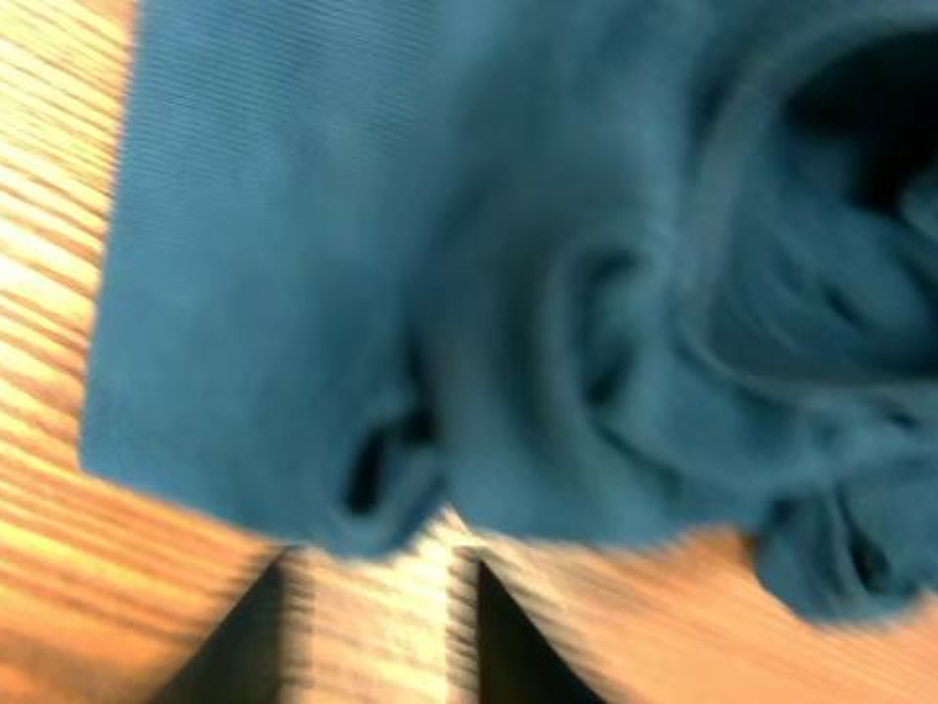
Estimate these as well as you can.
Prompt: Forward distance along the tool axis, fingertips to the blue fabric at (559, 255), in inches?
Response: 3.4 inches along the approach axis.

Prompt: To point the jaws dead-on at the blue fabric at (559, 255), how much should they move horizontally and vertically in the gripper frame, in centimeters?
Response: It's 4.6 centimeters to the right and 2.3 centimeters up in the gripper's frame.

